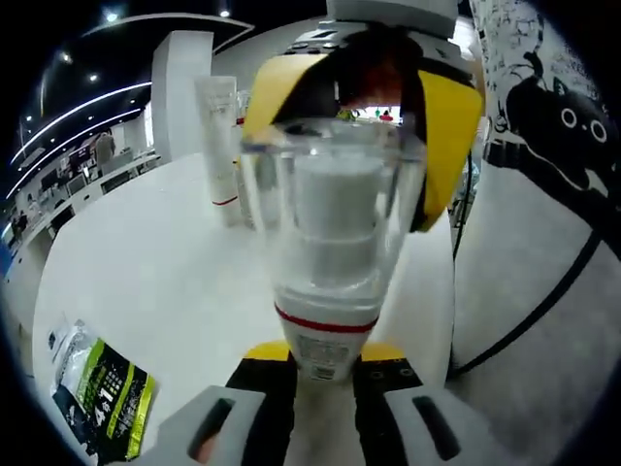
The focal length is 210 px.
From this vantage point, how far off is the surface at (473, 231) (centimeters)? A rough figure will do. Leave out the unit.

14

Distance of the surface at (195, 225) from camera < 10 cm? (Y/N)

N

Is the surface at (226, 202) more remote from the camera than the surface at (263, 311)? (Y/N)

Y

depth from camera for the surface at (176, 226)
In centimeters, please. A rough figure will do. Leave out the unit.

24

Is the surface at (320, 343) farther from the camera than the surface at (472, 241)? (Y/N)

N

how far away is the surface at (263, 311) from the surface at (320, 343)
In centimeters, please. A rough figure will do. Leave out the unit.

9

